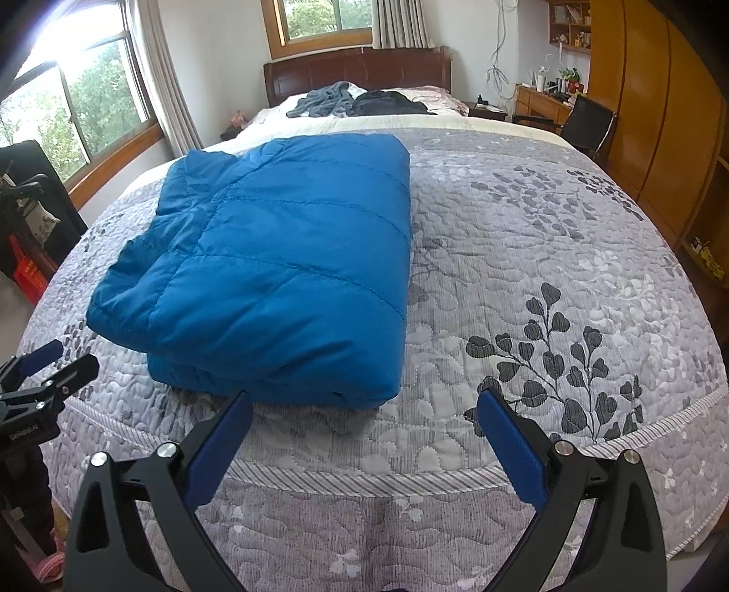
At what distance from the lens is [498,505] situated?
0.466 ft

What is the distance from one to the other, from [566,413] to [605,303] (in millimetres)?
144

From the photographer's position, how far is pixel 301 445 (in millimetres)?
181

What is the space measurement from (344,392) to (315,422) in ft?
0.197

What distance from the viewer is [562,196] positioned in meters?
0.355

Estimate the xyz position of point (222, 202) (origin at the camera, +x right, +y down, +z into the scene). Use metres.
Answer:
(-0.109, -0.083, 0.182)

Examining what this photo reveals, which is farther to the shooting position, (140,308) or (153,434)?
(153,434)

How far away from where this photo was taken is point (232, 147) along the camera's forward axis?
2.126ft

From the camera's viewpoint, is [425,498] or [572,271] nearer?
[425,498]

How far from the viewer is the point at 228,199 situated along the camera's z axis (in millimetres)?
184

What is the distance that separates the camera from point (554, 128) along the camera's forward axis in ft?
4.657

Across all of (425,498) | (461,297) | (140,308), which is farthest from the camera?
(461,297)

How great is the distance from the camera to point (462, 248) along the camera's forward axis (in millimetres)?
284

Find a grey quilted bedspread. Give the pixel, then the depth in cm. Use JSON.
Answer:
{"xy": [524, 255], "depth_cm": 27.2}

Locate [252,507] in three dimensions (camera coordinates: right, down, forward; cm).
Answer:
(-8.2, 14.2, 15.6)

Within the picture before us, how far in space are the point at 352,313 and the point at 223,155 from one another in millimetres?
224

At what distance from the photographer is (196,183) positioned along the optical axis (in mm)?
192

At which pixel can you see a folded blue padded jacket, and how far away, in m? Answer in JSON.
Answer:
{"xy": [273, 272], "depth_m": 0.145}

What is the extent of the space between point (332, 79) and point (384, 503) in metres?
3.018
